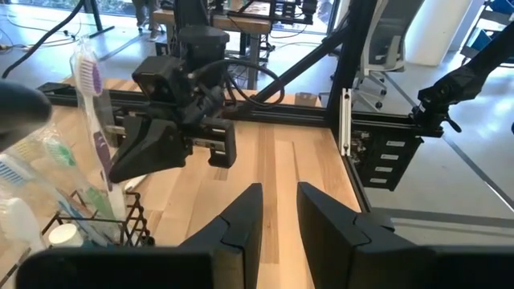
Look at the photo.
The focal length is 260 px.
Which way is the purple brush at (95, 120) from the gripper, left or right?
left
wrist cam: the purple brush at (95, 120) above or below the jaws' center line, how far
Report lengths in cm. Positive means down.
-0.2
